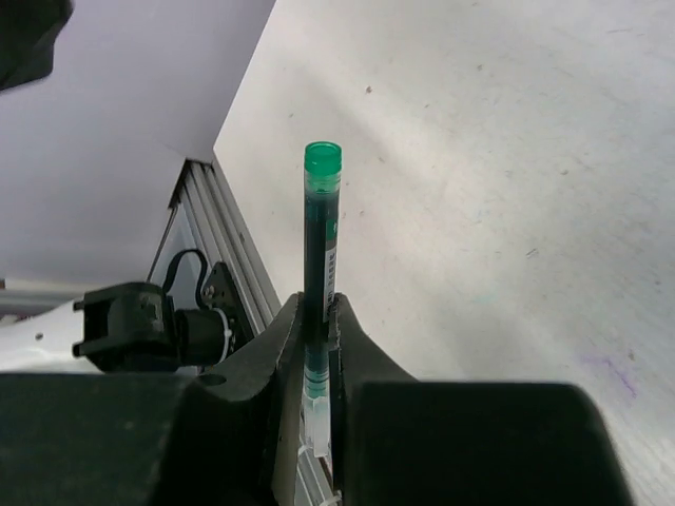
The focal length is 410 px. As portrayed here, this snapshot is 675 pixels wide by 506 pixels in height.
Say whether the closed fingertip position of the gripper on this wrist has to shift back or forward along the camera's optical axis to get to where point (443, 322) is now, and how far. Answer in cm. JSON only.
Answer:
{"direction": "forward", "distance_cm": 11.3}

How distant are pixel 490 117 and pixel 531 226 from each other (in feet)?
0.25

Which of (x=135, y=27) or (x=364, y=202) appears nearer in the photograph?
(x=364, y=202)

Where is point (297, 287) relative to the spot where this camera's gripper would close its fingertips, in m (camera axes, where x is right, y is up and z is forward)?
(-0.031, -0.010, 0.242)

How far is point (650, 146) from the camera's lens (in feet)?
0.61

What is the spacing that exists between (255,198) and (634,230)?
37.6 cm

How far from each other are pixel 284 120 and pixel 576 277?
0.34m

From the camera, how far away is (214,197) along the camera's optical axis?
0.60 metres

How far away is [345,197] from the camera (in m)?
0.35

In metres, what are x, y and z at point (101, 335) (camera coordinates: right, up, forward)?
(-0.210, -0.068, 0.364)

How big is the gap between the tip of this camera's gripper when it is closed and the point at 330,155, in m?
0.06

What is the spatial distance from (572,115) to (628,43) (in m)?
0.04

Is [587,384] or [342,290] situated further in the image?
[342,290]

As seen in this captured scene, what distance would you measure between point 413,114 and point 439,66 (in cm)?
3.6

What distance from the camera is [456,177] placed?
267 millimetres

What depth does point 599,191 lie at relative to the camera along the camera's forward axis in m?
0.20

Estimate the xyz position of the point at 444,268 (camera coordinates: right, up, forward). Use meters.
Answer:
(0.069, -0.006, 0.266)

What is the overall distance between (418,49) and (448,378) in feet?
0.78

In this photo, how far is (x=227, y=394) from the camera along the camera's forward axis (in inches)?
2.56

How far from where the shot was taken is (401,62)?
0.32 m

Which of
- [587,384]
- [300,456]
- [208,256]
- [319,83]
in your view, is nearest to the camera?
[587,384]

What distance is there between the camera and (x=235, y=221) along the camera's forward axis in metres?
0.53

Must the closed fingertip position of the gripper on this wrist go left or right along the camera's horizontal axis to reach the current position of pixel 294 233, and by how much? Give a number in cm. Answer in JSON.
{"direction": "left", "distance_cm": 3.6}

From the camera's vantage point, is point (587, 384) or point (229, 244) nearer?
point (587, 384)

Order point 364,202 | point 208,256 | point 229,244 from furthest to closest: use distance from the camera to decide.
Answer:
point 208,256 → point 229,244 → point 364,202

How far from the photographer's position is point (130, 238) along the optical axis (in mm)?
695

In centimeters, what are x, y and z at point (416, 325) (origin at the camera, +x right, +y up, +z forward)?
(5.3, -4.4, 27.9)
